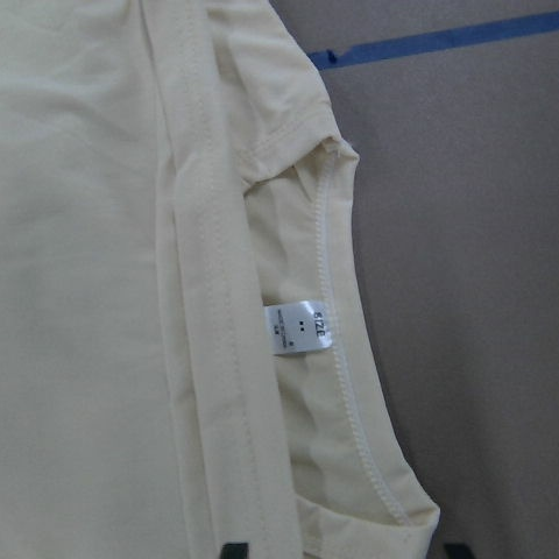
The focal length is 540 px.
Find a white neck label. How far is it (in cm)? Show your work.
Position in the image: (301, 332)
Edge pixels: (271, 331), (326, 324)
Span in the image = sqrt((326 - 271)^2 + (331 - 324)^2) = 55 px
True span: about 2.3 cm
Distance = focal length * true span / span in the image = 540 * 2.3 / 55 = 22.6 cm
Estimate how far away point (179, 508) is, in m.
0.218
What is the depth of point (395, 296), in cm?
23.2
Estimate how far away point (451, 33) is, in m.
0.255
